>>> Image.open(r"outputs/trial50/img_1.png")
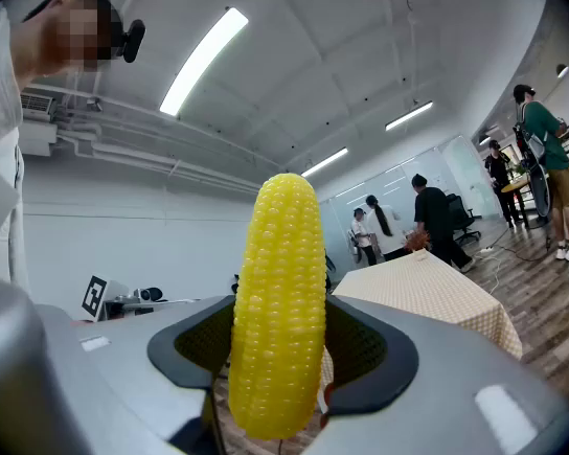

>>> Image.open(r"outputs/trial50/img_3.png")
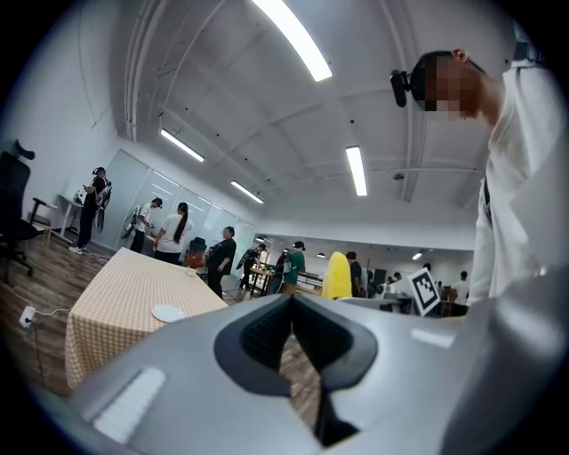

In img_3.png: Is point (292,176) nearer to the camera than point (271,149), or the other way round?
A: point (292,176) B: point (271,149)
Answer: B
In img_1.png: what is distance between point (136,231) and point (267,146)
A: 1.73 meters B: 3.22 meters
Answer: B
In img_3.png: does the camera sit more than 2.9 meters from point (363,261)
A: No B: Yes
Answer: B
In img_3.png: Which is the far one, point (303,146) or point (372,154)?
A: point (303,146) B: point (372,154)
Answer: A
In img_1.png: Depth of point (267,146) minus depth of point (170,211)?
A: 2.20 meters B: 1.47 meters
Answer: B
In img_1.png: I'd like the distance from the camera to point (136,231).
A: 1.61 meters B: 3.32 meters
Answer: A
